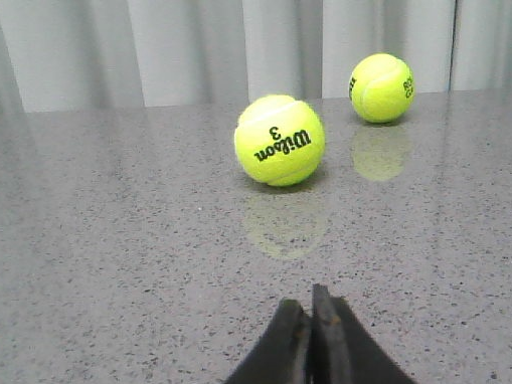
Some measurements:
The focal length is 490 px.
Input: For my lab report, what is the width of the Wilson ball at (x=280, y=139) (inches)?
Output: I'd put it at 2.6 inches.
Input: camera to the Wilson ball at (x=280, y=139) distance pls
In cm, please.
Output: 33.9 centimetres.
